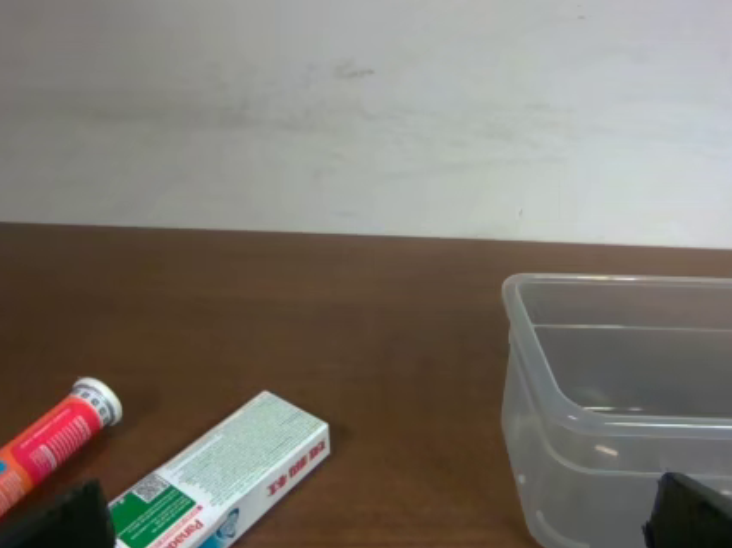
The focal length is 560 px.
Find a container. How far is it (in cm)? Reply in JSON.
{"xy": [731, 380], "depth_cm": 36.3}
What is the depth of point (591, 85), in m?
0.554
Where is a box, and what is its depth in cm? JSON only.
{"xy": [191, 507], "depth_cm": 26.8}
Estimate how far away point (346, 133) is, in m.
0.582
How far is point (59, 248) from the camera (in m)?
0.583
